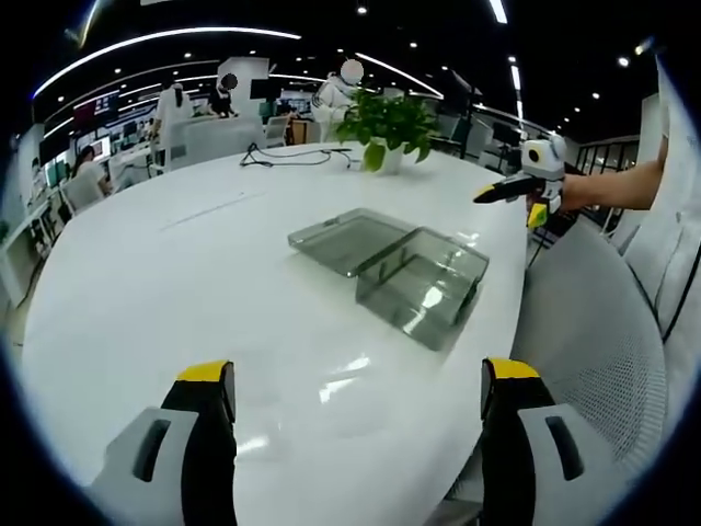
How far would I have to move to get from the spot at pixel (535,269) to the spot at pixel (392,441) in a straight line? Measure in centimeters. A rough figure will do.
39 centimeters
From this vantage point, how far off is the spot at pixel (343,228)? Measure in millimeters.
353 millimeters
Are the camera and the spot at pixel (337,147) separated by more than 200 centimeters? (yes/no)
no
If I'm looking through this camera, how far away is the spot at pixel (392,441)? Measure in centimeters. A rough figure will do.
14 centimeters
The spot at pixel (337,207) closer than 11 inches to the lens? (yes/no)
no
